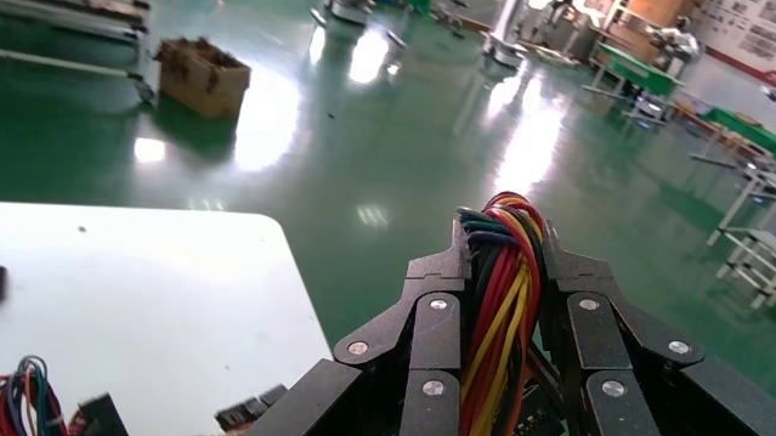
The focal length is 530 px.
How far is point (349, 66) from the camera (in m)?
4.63
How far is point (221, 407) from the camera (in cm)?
75.1
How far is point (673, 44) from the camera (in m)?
7.68
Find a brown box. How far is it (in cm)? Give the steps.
Pixel: (203, 78)
Opposite edges: (185, 104), (217, 48)
Span in the image = sqrt((217 - 185)^2 + (104 - 48)^2) = 64 px
Actual span: about 36.0 cm
Depth = focal length * actual span / span in the image = 530 * 36.0 / 64 = 298.1 cm
